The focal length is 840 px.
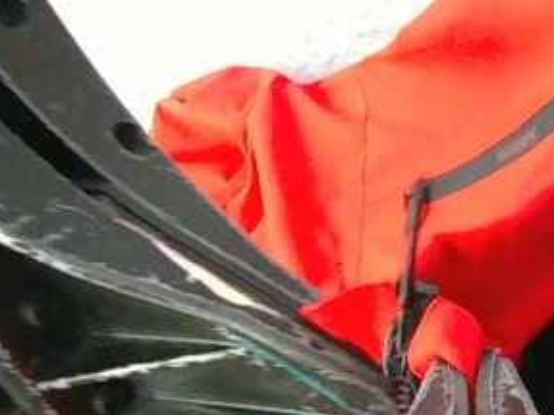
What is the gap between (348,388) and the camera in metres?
0.17

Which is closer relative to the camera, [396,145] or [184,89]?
[396,145]

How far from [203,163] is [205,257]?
455mm

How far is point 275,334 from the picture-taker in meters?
0.17

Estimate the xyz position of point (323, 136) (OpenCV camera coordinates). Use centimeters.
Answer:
(3.0, -4.2, 50.9)

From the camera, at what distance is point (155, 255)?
0.17 metres

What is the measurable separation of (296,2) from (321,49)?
10.4 cm

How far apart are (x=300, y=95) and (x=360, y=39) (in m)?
0.08

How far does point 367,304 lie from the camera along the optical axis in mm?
182

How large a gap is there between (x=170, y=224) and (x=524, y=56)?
9.20 inches

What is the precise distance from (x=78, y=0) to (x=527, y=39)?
0.56 m

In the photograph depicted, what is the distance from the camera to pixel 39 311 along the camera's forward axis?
0.20 m

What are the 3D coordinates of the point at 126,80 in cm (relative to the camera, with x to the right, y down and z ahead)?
(-13.2, -11.7, 85.0)

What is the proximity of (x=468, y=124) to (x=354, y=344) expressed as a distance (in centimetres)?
24.1

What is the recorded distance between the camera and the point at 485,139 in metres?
0.38

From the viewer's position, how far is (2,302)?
7.45 inches

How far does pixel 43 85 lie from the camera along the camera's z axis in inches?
7.19

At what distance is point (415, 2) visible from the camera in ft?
1.75

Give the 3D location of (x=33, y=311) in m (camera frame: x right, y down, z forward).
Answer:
(-0.050, 0.023, 0.194)
